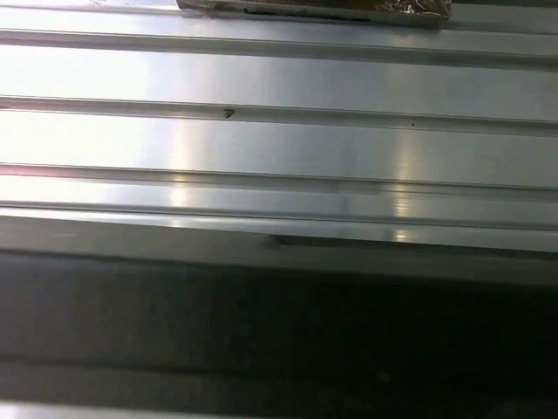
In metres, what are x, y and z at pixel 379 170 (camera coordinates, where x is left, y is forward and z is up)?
(-0.063, 0.214, 0.027)

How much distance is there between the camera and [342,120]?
21.6 centimetres

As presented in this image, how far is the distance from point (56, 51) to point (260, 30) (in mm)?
124

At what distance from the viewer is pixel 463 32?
0.21 metres

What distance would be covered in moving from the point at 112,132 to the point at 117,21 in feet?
0.22

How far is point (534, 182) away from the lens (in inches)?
8.50

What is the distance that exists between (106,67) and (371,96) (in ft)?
0.53

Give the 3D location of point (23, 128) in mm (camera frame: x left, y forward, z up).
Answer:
(156, 209, 52)

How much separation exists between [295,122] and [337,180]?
0.04 metres

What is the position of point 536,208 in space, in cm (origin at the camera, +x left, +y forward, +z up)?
(-16.5, 21.7, 0.4)

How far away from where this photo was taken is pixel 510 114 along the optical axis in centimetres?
21.3

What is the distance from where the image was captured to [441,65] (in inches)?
8.41

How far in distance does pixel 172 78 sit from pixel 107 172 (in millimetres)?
70

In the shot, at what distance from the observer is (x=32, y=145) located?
0.21 meters

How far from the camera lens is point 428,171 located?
0.704ft

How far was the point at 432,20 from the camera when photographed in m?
0.21

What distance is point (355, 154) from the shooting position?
215 mm

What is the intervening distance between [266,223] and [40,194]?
0.14 m
